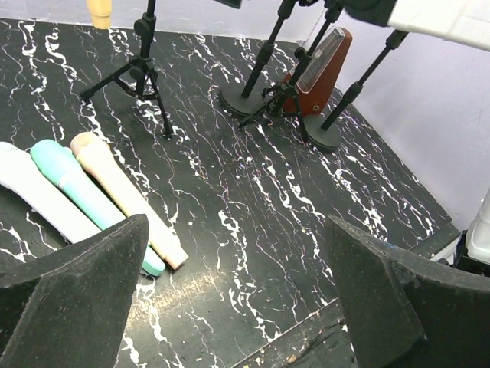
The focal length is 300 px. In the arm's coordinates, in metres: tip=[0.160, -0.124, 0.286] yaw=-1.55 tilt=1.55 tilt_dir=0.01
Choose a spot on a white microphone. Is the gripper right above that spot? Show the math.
White microphone: at (93, 152)
Where the gripper would land: (147, 337)
Offset right in the image ~ -0.123 m
Offset up in the image ~ 0.214 m
Image right, in the arm's axes = (cos(yaw), sin(yaw)) = (cos(-1.55), sin(-1.55)) = (0.021, -1.000)
Image up, in the arm's axes = (-sin(yaw), cos(yaw)) = (1.000, 0.021)
Move = offset right * image right + offset up * image up = -0.123 * (0.021, -1.000) + 0.214 * (1.000, 0.021) = (0.211, 0.127) m
New position = tip + move = (0.160, -0.124) + (0.211, 0.127) = (0.371, 0.003) m
Distance to move = sqrt(0.211**2 + 0.127**2) = 0.246 m
Lined up (within 0.02 m)? 0.246 >= 0.02, so no
